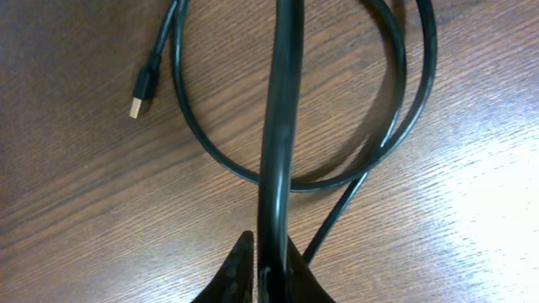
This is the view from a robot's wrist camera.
(1) The small plug at column 145, row 88 on the left side of the tool?
A) Yes
B) No
Solution: A
(2) How much up-down offset separates the small plug at column 145, row 88 from the TCP's approach line in the tool frame?
A) 1.4 in up
B) 1.4 in down
Solution: A
(3) How far should the end effector advance along its axis to be level with the small plug at column 145, row 88?
A) 7.5 in
B) 15.4 in
C) 3.6 in
Solution: C
